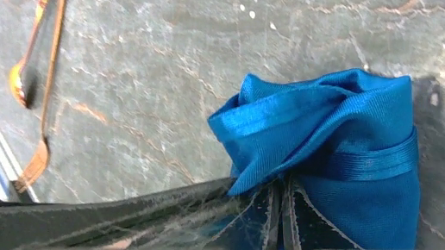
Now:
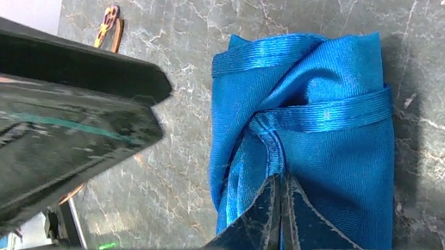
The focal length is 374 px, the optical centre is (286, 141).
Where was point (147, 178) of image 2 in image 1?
[117, 135]
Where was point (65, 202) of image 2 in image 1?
[24, 189]
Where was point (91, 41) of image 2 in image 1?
[32, 16]
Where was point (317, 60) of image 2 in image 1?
moved
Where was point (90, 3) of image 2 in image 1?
out of view
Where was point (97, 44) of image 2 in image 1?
[39, 14]
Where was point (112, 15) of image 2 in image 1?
out of view
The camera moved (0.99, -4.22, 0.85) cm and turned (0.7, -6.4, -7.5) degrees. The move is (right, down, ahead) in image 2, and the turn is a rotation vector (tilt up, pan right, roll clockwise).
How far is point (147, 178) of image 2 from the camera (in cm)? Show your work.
Match in image 1: (117, 135)
Lens distortion: small
Without the rotation = (117, 135) rotated by (-0.7, 6.4, 7.5) degrees = (167, 121)
Disparity in y = 121 - 178 = -57 px
Pixels from centre = 121 - 141 = -20 px
Depth = (focal length × move down - pixels from centre × move ahead) / disparity = (374 × (-4.22) - (-20) × 0.85) / (-57) = (-1578.28 - (-17)) / (-57) = -1561.28 / (-57) = 27.4 cm
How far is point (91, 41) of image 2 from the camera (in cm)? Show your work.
Match in image 1: (32, 16)
Lens distortion: small
Without the rotation = (32, 16) rotated by (-0.7, 6.4, 7.5) degrees = (106, 1)
Disparity in y = 1 - 41 = -40 px
Pixels from centre = 1 - 141 = -140 px
Depth = (focal length × move down - pixels from centre × move ahead) / disparity = (374 × (-4.22) - (-140) × 0.85) / (-40) = (-1578.28 - (-119)) / (-40) = -1459.28 / (-40) = 36.5 cm
